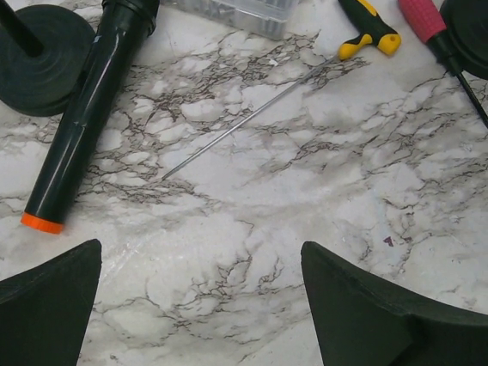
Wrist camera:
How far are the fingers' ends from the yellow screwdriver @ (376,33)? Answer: roughly 29 cm
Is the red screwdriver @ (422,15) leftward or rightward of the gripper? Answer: right
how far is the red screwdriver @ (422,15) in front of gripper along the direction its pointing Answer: roughly 25 cm
